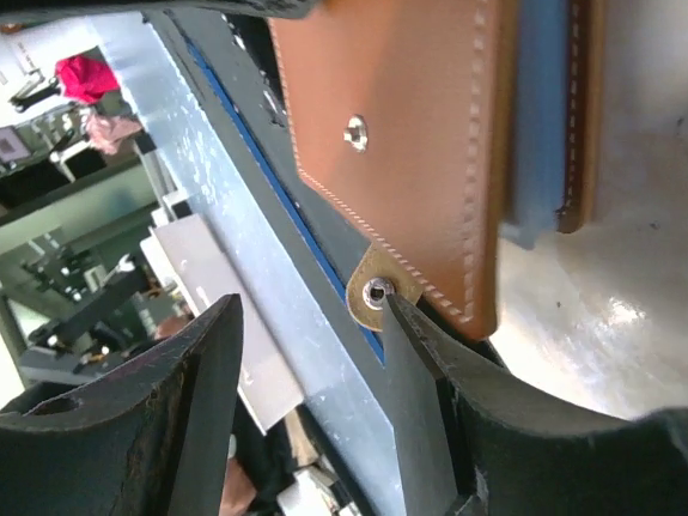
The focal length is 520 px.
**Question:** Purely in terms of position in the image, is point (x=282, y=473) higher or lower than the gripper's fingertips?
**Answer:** Point (x=282, y=473) is lower in the image.

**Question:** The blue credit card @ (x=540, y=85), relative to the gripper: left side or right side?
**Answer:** Confirmed: right.

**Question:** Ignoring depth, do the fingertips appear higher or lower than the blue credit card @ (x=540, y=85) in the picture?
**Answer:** The fingertips are lower in the picture.

